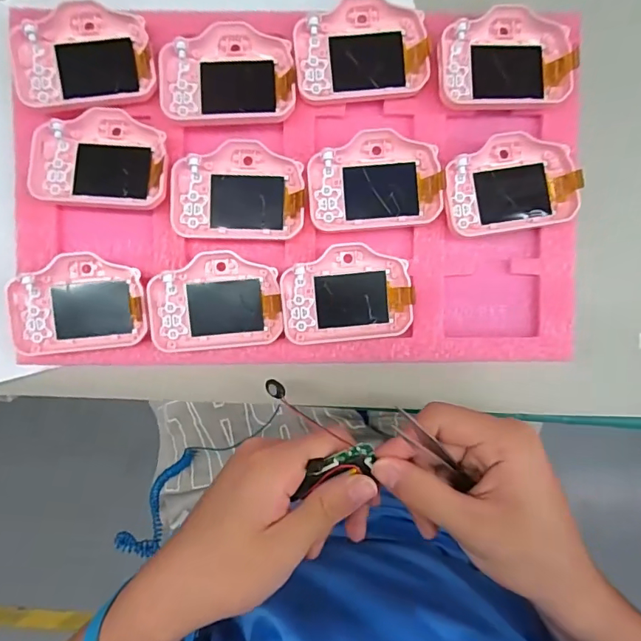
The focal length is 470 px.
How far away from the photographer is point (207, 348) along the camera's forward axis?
0.313m

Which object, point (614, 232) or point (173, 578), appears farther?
point (614, 232)

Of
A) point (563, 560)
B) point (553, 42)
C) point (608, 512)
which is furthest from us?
point (608, 512)

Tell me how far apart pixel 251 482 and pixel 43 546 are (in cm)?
141.2

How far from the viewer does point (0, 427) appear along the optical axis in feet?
3.965

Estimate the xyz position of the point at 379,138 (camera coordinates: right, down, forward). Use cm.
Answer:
(3.8, -11.7, 30.4)

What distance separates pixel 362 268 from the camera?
31.2 centimetres

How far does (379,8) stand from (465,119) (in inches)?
3.51

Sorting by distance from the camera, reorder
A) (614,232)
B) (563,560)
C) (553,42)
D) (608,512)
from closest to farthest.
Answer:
(563,560), (553,42), (614,232), (608,512)

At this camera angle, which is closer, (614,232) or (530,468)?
(530,468)

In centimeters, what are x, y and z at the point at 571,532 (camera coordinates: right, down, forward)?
(13.8, 11.6, 25.9)

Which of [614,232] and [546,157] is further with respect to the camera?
[614,232]

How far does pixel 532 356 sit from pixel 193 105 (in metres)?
0.277

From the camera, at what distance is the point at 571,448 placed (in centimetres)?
108.7

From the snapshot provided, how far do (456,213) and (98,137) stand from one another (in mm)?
239

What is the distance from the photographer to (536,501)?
0.247 meters

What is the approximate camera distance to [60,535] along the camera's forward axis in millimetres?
1344

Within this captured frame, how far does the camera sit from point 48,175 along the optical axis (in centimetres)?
30.3

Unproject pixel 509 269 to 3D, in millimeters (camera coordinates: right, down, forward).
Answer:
(128, -34, 319)

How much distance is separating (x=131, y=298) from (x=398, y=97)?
21.9cm

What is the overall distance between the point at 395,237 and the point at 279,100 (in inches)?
4.60

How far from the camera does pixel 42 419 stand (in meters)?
1.263

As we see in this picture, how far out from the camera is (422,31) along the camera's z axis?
11.79 inches
